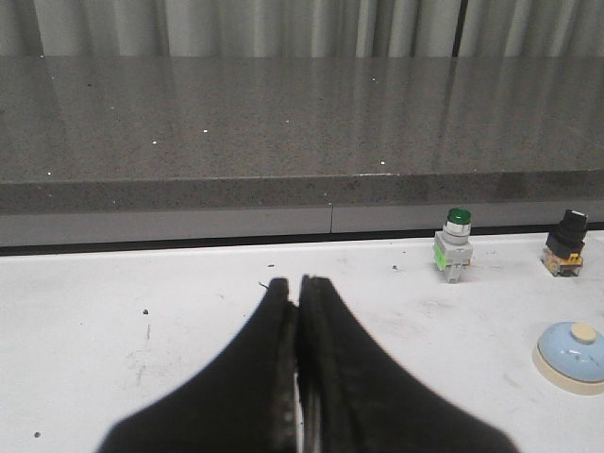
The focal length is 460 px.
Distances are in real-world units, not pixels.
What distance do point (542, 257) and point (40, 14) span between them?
106.8 cm

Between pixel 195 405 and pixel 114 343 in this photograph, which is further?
pixel 114 343

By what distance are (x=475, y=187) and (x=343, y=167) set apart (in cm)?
16.1

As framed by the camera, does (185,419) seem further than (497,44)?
No

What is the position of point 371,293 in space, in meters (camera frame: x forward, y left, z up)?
(0.503, -0.074, -0.096)

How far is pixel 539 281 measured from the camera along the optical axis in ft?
1.72

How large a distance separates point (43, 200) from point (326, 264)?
0.33 meters

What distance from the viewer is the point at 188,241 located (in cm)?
57.9

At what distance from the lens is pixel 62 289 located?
500 millimetres

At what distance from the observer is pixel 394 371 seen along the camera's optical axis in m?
0.08

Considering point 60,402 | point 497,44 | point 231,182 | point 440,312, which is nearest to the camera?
point 60,402

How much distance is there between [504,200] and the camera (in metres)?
0.58

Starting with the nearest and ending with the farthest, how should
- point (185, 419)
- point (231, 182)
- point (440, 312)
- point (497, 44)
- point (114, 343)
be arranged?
point (185, 419) → point (114, 343) → point (440, 312) → point (231, 182) → point (497, 44)

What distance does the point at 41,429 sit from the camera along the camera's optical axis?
0.36 metres

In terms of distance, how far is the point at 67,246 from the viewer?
0.56 metres

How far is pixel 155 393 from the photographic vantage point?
390 millimetres

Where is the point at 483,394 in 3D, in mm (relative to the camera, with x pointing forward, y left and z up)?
(393, -152, -159)

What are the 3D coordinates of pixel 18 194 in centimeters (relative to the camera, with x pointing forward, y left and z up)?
(51.5, 31.4, 1.2)

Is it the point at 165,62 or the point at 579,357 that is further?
the point at 165,62

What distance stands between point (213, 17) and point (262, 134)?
566mm

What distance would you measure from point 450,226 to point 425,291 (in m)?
0.08

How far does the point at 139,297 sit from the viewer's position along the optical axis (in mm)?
491

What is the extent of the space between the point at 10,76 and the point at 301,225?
2.260ft
